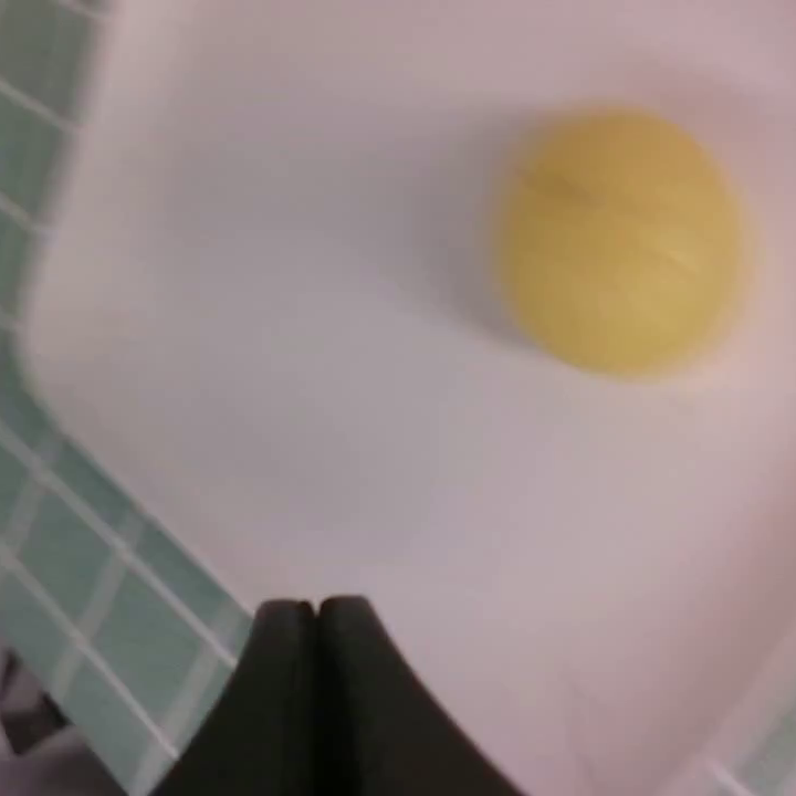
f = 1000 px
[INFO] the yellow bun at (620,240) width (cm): 5.8
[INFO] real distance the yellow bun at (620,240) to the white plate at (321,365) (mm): 114
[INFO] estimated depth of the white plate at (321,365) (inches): 12.5
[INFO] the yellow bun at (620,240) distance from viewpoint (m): 0.223
